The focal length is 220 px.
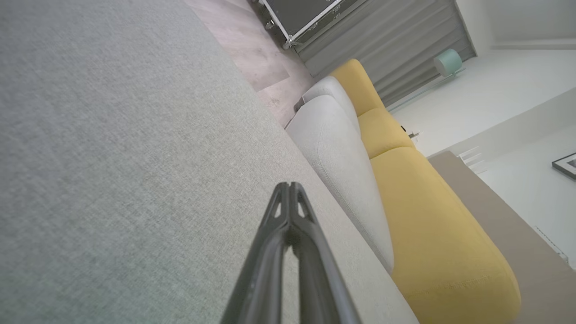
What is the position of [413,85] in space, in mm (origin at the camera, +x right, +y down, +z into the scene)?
(1878, -1284, 3217)

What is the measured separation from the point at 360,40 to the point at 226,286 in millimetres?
3653

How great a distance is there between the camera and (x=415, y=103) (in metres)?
2.852

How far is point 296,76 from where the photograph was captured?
242.7 centimetres

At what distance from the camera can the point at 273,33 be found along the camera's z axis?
248.0 centimetres

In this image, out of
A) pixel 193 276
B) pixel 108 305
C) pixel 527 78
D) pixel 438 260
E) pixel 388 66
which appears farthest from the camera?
pixel 388 66

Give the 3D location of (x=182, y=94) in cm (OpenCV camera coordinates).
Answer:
(-9.8, -7.2, 20.3)

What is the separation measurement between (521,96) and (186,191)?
8.294 feet

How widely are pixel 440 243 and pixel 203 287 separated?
36.97 inches

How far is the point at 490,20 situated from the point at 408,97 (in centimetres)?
132.2

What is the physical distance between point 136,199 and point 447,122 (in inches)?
98.90

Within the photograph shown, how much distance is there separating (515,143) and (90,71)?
7.831 ft

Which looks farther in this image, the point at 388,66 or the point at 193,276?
the point at 388,66

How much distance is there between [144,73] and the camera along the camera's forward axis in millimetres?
178

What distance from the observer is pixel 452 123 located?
6.414 ft

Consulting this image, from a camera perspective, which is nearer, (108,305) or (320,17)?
(108,305)

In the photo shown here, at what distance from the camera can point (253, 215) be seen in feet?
0.662

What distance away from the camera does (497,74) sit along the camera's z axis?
2.158 m

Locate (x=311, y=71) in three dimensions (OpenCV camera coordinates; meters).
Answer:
(0.363, -1.542, 3.349)

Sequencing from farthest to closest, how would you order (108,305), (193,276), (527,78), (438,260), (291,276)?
(527,78), (438,260), (291,276), (193,276), (108,305)

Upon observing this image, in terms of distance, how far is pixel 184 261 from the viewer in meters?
0.135

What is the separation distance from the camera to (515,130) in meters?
1.565

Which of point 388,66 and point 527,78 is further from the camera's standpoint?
point 388,66
